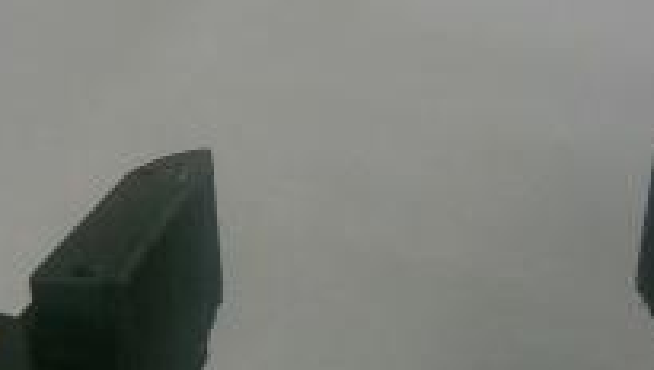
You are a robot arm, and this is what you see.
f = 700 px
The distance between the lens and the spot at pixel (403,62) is 18.1 centimetres.
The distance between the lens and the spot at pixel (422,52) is 18.2 centimetres.
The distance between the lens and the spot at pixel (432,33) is 18.4 centimetres.
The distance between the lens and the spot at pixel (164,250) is 8.2 centimetres.
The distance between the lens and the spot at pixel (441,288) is 14.8 centimetres.
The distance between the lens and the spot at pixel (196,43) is 19.6 centimetres.
